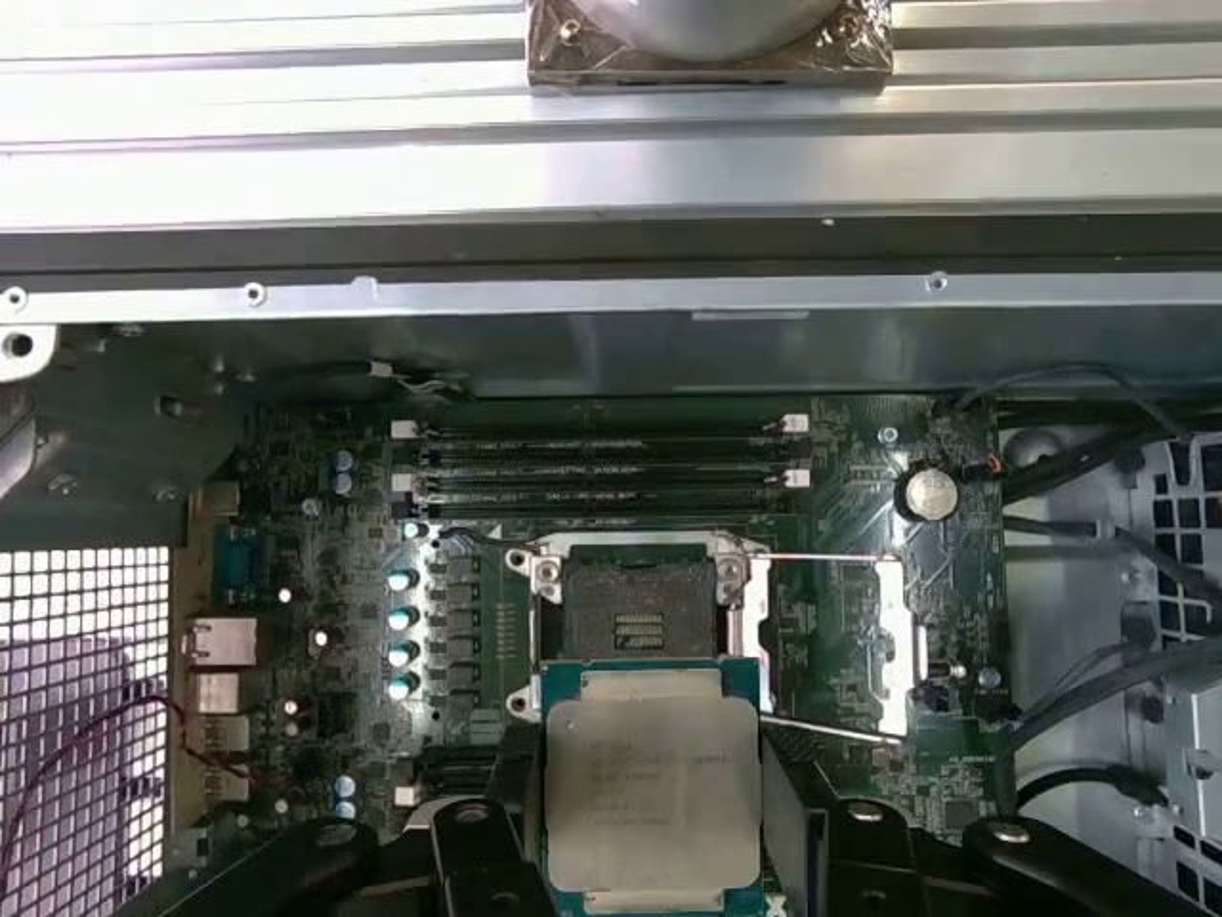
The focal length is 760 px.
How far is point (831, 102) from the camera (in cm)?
33.2
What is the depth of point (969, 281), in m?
0.151
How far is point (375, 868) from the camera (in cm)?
10.5
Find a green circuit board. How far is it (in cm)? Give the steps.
Pixel: (367, 501)
Opposite edges: (258, 618), (1005, 618)
Size in pixels = 1005 - 258 = 747 px
Real size ≈ 28.4 cm
Depth = focal length * real size / size in pixels = 760 * 28.4 / 747 = 28.9 cm
